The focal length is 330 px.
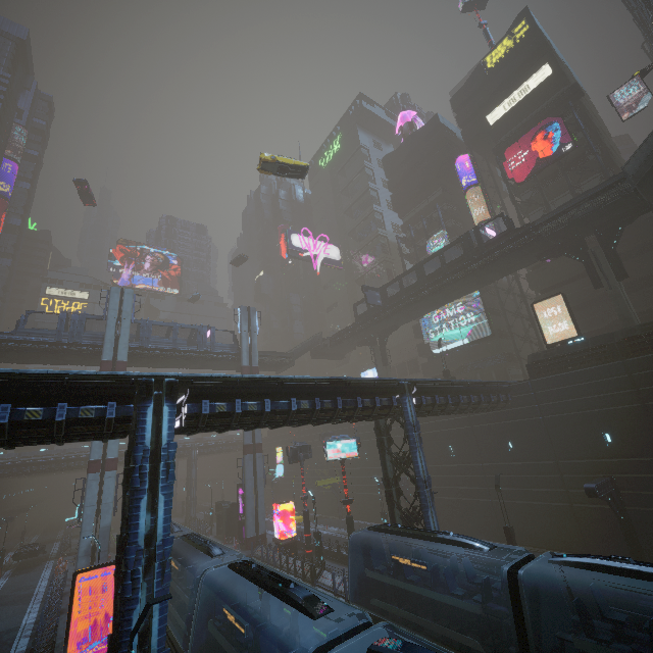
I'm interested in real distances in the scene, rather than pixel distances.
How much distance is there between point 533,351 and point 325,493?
109 feet

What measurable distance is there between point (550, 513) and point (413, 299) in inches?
890

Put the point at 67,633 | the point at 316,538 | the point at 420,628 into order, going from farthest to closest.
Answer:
the point at 316,538 > the point at 67,633 > the point at 420,628

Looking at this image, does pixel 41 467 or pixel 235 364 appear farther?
pixel 41 467

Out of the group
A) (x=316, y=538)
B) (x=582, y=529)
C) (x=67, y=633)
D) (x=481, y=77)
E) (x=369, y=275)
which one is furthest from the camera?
(x=369, y=275)

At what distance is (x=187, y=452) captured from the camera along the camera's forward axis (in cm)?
5659

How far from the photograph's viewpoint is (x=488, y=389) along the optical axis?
81.6 feet

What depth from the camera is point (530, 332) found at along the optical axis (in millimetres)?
44906

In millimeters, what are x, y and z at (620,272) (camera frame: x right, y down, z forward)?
(22624, -4117, 25094)

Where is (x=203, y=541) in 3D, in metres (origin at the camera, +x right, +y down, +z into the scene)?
(-6.10, 10.65, 16.19)

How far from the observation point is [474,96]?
46250 mm

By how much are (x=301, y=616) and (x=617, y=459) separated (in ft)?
74.9

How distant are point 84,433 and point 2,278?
98347 millimetres

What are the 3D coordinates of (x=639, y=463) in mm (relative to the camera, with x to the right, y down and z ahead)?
(19515, 8564, 20375)

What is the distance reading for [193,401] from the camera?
13.2 m

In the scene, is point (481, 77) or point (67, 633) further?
point (481, 77)

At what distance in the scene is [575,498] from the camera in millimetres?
22797

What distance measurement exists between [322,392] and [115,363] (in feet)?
86.3

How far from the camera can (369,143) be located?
7625 centimetres

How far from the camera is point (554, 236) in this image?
1083 inches

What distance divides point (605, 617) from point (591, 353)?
19128 millimetres

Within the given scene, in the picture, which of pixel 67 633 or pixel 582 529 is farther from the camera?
pixel 582 529

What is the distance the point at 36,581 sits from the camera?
3186 cm
